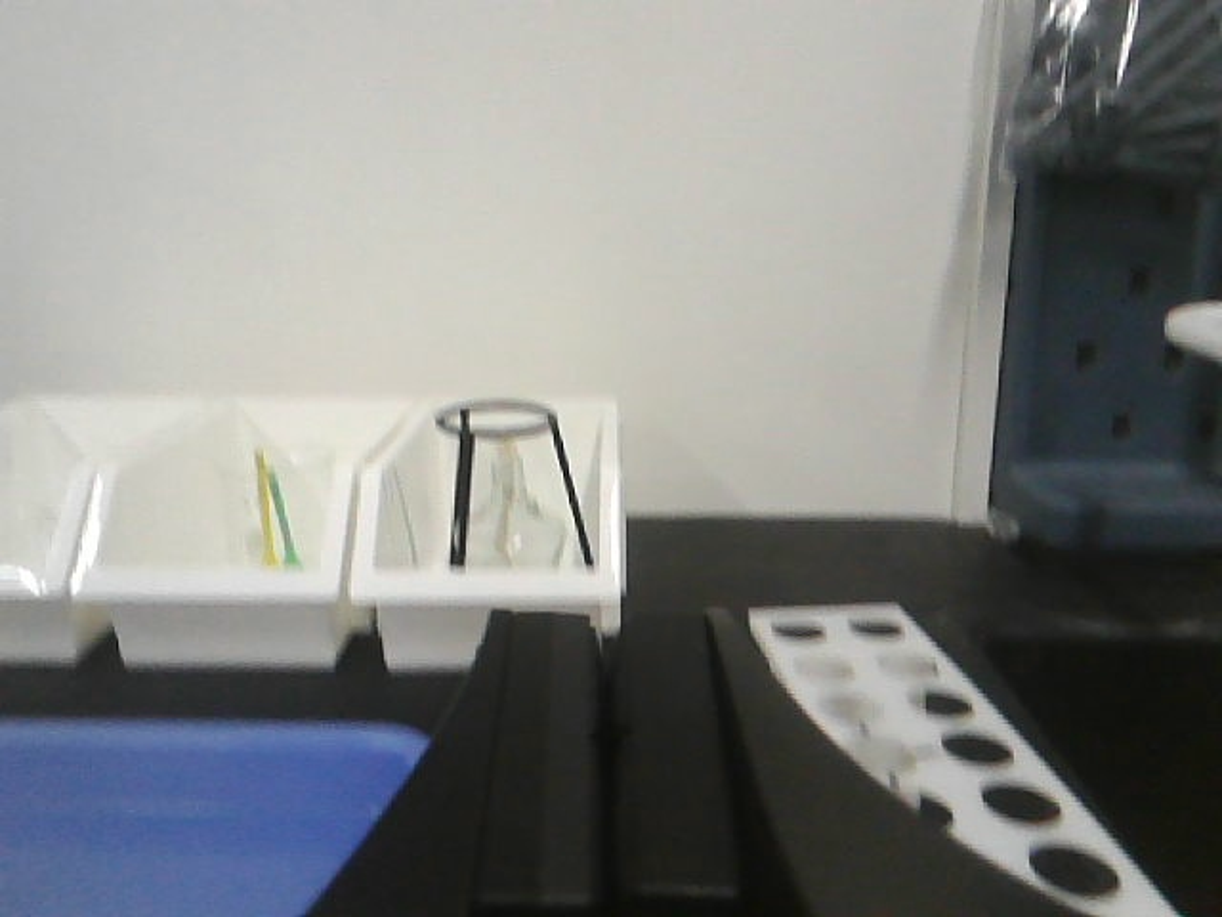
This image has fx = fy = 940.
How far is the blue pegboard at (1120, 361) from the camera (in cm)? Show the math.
Actual span ~ 15.0 cm
Edges: (1003, 361), (1198, 361)
Span in pixels = 1198 - 1003 = 195 px
Distance = focal length * actual span / span in pixels = 940 * 15.0 / 195 = 72.3 cm
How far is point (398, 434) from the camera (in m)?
0.655
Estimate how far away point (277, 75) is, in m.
0.753
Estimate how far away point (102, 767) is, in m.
0.444
